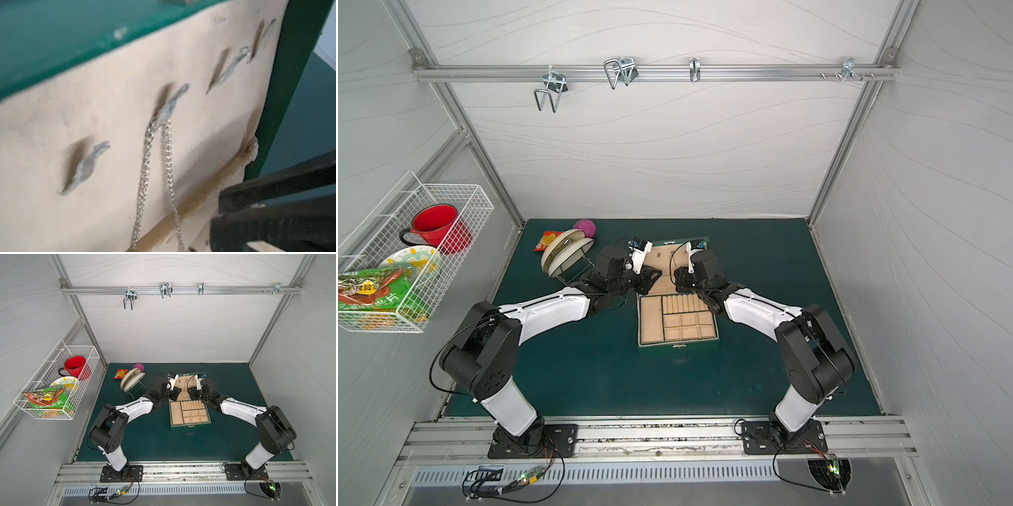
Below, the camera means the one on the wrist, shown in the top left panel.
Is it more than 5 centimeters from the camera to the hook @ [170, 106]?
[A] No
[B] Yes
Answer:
B
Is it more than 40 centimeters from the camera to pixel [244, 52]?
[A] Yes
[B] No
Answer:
B
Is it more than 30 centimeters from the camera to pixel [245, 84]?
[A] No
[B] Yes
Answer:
A
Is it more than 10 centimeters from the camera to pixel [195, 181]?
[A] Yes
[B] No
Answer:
A
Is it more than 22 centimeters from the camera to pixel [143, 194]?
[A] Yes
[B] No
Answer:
B
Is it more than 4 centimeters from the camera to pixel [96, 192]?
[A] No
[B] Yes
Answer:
B
